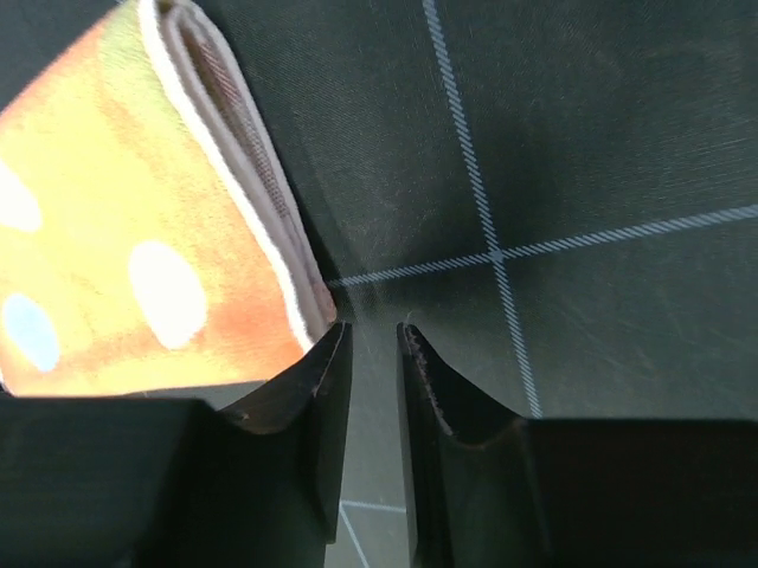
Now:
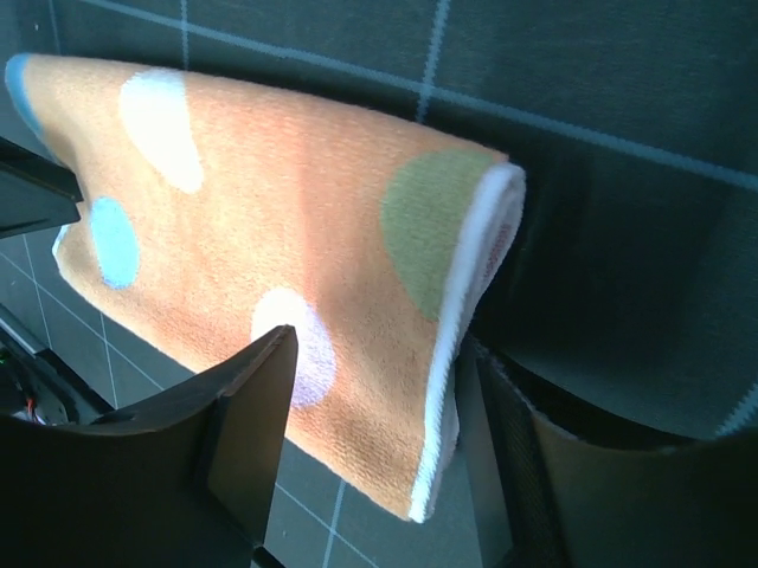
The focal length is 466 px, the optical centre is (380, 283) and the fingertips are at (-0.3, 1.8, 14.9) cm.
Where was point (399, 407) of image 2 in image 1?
[250, 257]
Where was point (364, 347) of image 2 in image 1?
[197, 228]
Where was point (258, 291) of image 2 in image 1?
[124, 267]
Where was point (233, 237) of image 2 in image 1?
[83, 234]
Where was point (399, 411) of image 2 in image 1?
[249, 262]
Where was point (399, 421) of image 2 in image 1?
[254, 272]
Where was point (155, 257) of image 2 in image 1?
[61, 313]
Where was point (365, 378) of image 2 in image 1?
[216, 261]
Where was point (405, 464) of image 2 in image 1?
[274, 307]
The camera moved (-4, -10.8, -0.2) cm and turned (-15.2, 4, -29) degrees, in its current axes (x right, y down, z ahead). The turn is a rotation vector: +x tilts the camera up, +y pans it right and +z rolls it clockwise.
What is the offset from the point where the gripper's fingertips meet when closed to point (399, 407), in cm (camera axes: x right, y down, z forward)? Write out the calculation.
Match in image 1: (250, 257)
Lens distortion: small
With the camera's turn undone = (250, 257) rotated by (15.2, -4, 29) degrees = (269, 56)
Disparity in y = 56 - 407 = -351 px
Pixels from centre = 56 - 283 = -227 px
Depth = (focal length * move down - pixels from centre * move ahead) / disparity = (466 * (-10.8) - (-227) * (-0.2)) / (-351) = (-5032.8 - 45.4) / (-351) = -5078.2 / (-351) = 14.5 cm
Right of the camera = (x - centre x) * depth / focal length = (399 - 380) * 14.5 / 466 = 0.6 cm
Down from the camera = (y - centre y) * depth / focal length = (407 - 283) * 14.5 / 466 = 3.9 cm
From the fingertips = (right, down, depth) - fingertips = (0.6, 3.9, 14.5) - (-0.3, 1.8, 14.9) = (0.9, 2.1, -0.4) cm
Would the fingertips close on that exact spot? maybe
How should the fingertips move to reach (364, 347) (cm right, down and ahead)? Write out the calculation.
Match in image 1: (197, 228)
Lens distortion: small
With the camera's turn undone = (197, 228) rotated by (15.2, -4, 29) degrees = (229, -8)
Disparity in y = -8 - 347 = -355 px
Pixels from centre = -8 - 283 = -291 px
Depth = (focal length * move down - pixels from centre * move ahead) / disparity = (466 * (-10.8) - (-291) * (-0.2)) / (-355) = (-5032.8 - 58.2) / (-355) = -5091 / (-355) = 14.3 cm
Right of the camera = (x - centre x) * depth / focal length = (364 - 380) * 14.3 / 466 = -0.5 cm
Down from the camera = (y - centre y) * depth / focal length = (347 - 283) * 14.3 / 466 = 2.0 cm
From the fingertips = (right, down, depth) - fingertips = (-0.5, 2.0, 14.3) - (-0.3, 1.8, 14.9) = (-0.2, 0.2, -0.6) cm
Would the fingertips close on that exact spot? yes
